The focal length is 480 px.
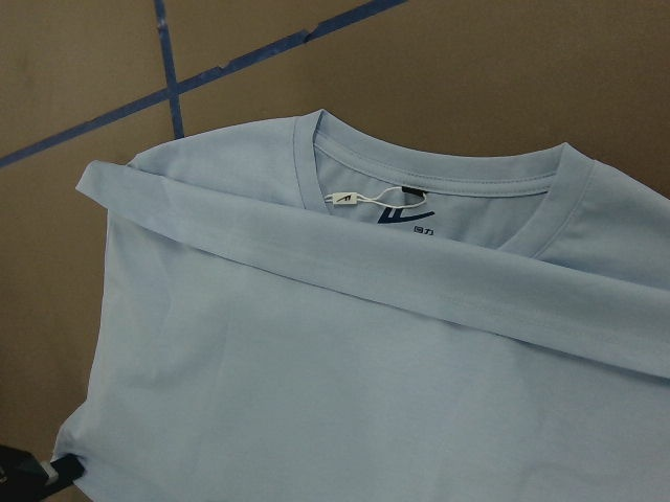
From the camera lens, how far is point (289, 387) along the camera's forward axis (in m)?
0.345

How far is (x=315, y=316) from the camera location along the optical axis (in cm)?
33.8

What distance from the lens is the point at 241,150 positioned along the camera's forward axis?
36.4cm

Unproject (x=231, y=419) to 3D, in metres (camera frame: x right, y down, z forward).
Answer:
(-0.078, 0.128, 0.363)

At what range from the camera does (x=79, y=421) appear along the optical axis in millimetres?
425

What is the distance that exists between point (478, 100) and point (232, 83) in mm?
185

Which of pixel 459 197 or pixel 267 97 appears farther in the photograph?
pixel 267 97

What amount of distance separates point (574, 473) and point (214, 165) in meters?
0.316

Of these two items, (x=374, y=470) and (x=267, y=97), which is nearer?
(x=374, y=470)

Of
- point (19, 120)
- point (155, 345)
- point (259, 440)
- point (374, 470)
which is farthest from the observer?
point (19, 120)

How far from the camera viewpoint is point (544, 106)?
0.286 metres

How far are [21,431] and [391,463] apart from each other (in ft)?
1.195

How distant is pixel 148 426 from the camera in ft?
1.290

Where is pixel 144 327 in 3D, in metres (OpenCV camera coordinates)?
(-0.157, 0.065, 0.398)

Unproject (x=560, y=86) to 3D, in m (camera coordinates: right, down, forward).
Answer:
(0.131, -0.096, 0.283)

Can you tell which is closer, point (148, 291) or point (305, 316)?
point (305, 316)

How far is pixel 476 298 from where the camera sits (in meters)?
0.295

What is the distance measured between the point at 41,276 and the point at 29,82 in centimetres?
18.8

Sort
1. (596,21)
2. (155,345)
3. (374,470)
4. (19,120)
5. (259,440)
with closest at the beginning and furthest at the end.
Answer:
(596,21) < (374,470) < (259,440) < (155,345) < (19,120)

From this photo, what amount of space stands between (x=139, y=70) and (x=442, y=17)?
0.253 meters

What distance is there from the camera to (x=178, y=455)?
0.380m

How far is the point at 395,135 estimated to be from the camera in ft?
1.051

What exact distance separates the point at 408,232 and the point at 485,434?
0.132 meters
